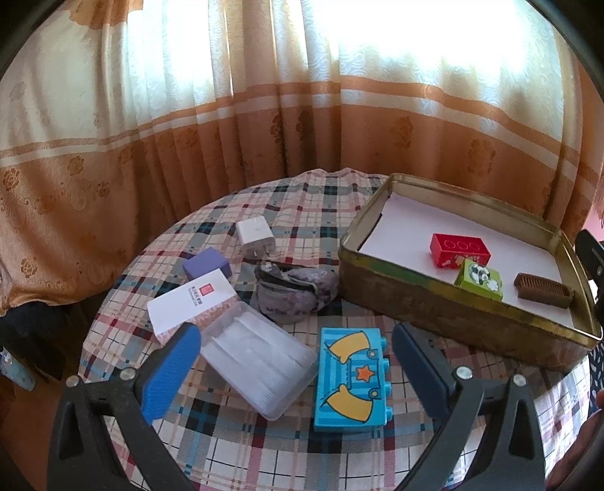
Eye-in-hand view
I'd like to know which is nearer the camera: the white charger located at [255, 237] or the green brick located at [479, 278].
green brick
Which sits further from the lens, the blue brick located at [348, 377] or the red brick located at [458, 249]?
red brick
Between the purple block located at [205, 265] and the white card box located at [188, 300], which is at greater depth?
purple block
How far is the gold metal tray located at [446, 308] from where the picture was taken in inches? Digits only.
5
